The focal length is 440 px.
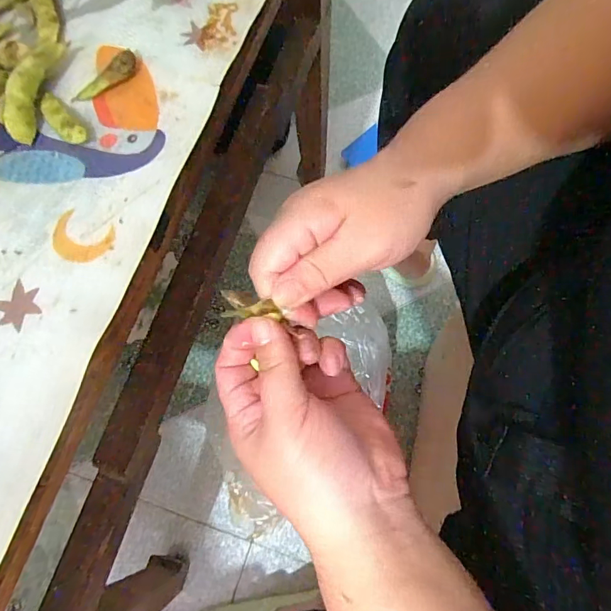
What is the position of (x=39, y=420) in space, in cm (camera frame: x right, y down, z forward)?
(-11.1, 4.8, 18.3)

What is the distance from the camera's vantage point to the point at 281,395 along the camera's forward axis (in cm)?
19.7

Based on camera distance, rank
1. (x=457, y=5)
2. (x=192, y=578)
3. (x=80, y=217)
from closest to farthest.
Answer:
(x=80, y=217) < (x=457, y=5) < (x=192, y=578)

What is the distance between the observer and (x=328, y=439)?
192mm

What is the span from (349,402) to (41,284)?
0.521 feet

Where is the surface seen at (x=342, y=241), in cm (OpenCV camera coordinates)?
(1.7, -3.0, 20.6)

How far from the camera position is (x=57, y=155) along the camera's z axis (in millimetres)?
226

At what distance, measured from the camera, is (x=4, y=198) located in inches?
8.65

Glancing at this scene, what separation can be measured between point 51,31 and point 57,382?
20.4 cm

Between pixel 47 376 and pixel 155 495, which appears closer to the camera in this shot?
pixel 47 376

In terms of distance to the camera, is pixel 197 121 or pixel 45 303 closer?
pixel 45 303

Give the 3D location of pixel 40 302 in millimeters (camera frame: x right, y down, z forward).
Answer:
(-121, -2, 199)

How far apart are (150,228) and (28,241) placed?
0.192 ft

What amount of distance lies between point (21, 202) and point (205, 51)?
128 mm

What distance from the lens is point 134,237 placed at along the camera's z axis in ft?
0.69

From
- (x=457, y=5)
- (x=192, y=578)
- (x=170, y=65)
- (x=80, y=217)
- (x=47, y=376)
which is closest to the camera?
(x=47, y=376)

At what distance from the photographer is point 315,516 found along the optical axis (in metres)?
0.18

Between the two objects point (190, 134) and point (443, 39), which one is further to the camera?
point (443, 39)

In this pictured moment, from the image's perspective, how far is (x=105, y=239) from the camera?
0.21 meters

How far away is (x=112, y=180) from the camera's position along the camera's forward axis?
220mm

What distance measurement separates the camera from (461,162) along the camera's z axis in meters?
0.22

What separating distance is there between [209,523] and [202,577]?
2.72 inches

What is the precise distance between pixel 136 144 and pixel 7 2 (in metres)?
0.14
